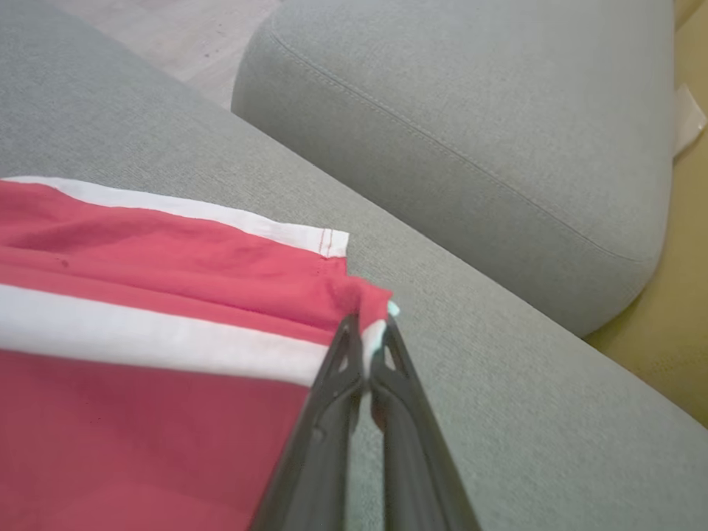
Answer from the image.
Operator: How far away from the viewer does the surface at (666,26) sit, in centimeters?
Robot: 74.9
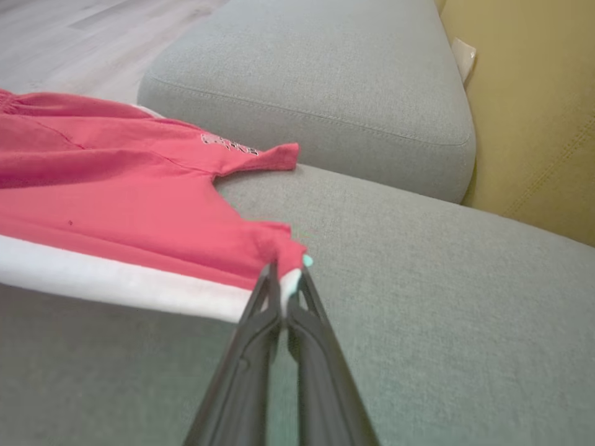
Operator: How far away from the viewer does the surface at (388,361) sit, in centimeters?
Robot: 17.6
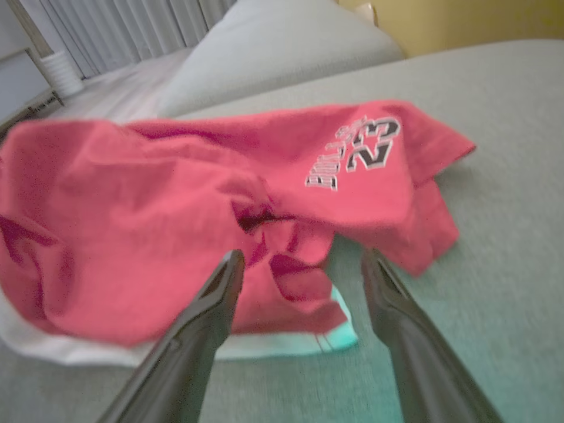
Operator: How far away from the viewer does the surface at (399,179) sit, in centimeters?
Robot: 14.6
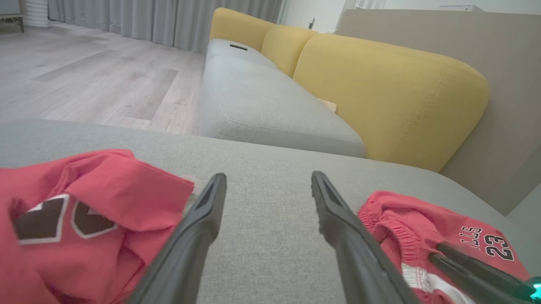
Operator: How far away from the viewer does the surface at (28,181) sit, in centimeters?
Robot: 12.9
